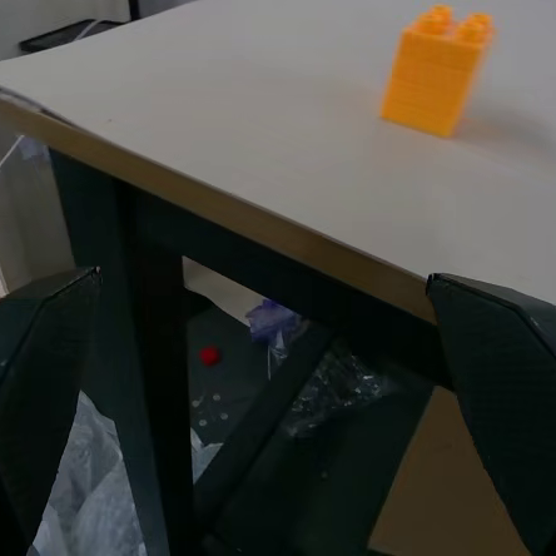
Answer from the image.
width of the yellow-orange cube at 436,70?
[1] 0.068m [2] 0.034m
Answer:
[2] 0.034m
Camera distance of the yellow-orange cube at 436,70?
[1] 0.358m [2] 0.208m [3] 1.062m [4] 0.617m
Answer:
[2] 0.208m
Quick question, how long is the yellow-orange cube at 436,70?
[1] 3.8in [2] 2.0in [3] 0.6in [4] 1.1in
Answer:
[2] 2.0in
